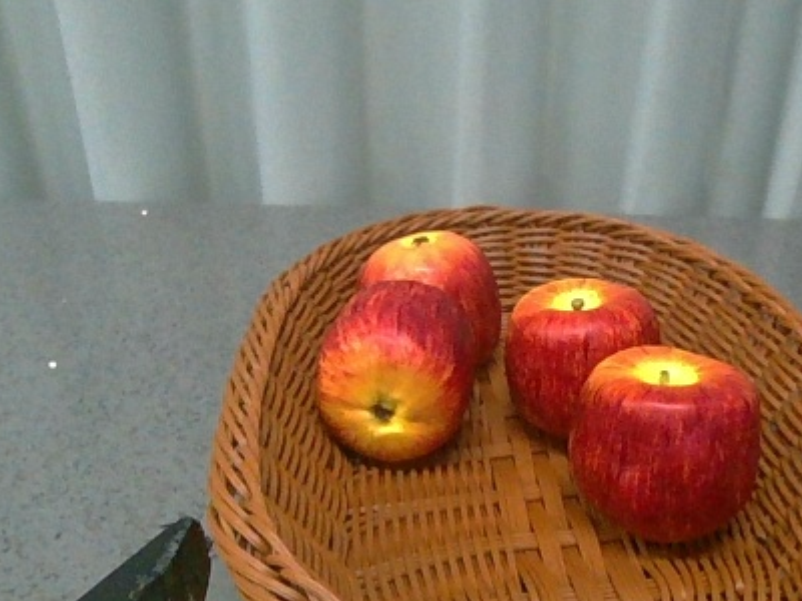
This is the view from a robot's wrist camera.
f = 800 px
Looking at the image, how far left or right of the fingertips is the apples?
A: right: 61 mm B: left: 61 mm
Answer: A
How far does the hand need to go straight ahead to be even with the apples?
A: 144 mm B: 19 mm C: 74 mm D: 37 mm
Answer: A
